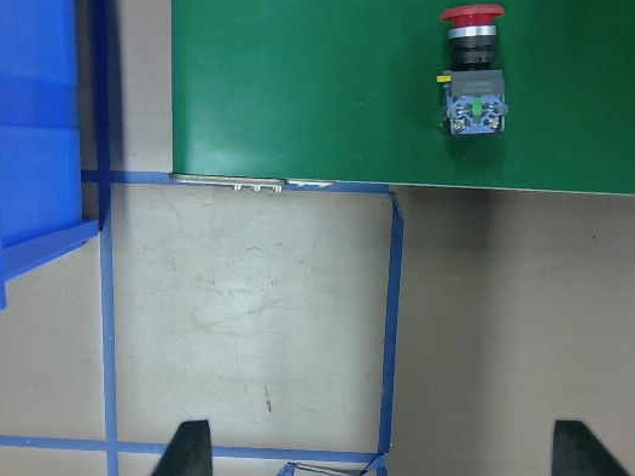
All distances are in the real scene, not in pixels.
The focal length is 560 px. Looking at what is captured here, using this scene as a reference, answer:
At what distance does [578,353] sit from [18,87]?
1.524ft

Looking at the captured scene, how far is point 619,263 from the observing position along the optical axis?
44.9cm

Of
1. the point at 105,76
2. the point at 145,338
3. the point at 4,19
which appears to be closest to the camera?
the point at 4,19

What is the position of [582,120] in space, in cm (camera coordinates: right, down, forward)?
(17.7, -7.9, 36.5)

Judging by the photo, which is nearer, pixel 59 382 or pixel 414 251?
pixel 414 251

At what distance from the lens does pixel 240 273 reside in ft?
1.53

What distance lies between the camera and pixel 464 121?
343 mm

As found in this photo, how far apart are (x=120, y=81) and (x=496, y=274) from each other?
1.109 ft

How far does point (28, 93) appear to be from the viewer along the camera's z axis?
373mm

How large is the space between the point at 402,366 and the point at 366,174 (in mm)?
185

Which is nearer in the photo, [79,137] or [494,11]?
[494,11]

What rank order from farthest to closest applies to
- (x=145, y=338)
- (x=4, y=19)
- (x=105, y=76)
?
(x=145, y=338) > (x=105, y=76) > (x=4, y=19)

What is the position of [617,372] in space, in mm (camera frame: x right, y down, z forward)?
(255, 115, 467)

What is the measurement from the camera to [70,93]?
43.3 cm

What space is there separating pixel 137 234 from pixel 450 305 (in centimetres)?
26.5

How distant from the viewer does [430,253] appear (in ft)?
1.50

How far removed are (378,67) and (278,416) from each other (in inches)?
11.94

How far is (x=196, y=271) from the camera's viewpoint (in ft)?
1.54

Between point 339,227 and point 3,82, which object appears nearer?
point 3,82

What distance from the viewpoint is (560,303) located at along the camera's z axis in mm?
458

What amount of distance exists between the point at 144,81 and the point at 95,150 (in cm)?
6.8

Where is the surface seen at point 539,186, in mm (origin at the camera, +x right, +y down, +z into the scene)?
(151, -35, 374)

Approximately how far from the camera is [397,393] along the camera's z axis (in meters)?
0.48
